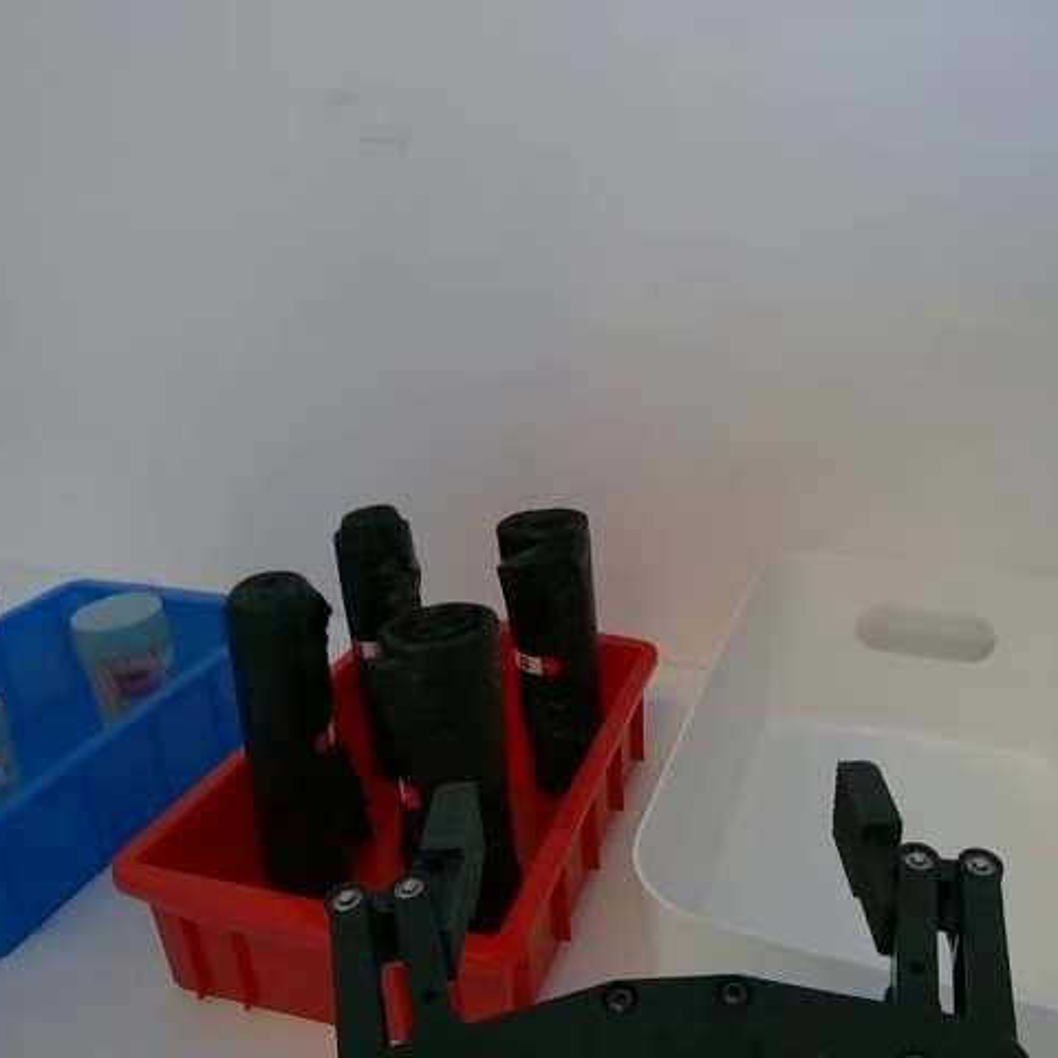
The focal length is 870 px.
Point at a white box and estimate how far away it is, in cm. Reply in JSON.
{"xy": [1010, 717], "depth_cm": 50.1}
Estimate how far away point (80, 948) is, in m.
0.40
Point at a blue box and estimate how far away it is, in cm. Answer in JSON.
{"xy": [95, 781], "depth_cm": 42.5}
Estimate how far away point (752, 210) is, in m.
0.49
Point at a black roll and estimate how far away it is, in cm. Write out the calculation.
Pixel: (545, 545)
Endpoints: (516, 655), (595, 648)
Span in the image = √((595 − 516)² + (655 − 648)²) = 79 px
True span ≈ 4.1 cm
Depth = focal length × true span / span in the image = 870 × 4.1 / 79 = 45.2 cm
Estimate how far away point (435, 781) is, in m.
0.35
